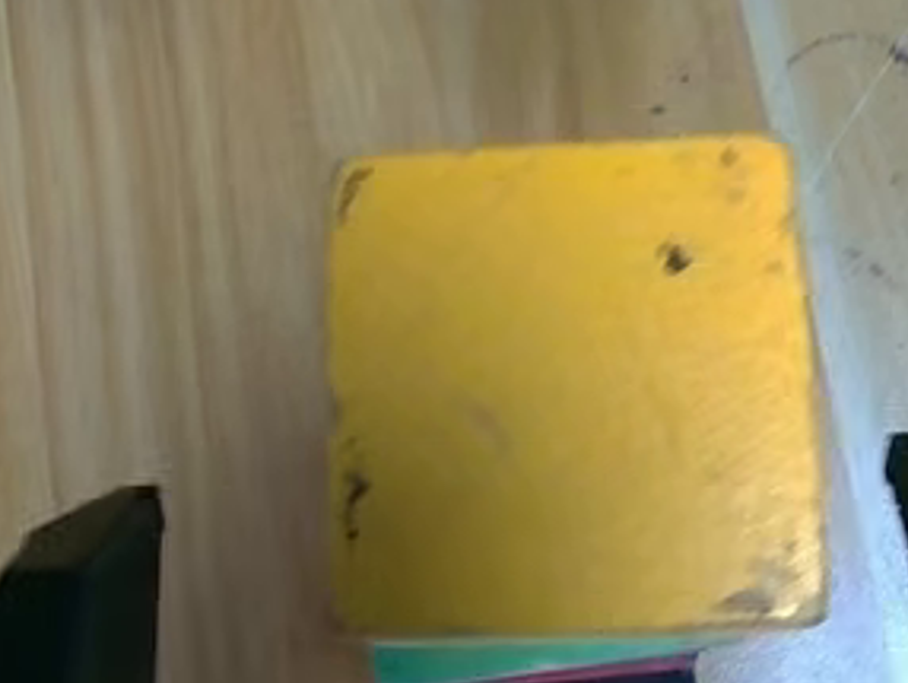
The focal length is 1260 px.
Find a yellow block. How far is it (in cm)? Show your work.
Position in the image: (576, 433)
Edges: (563, 146), (581, 632)
Span in the image = sqrt((581 - 563)^2 + (632 - 146)^2) = 486 px
Physical span: about 4.5 cm
Distance = focal length * physical span / span in the image = 1260 * 4.5 / 486 = 11.7 cm
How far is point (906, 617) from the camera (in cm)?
20.6
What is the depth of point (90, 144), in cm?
24.3
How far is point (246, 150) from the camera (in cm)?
23.8
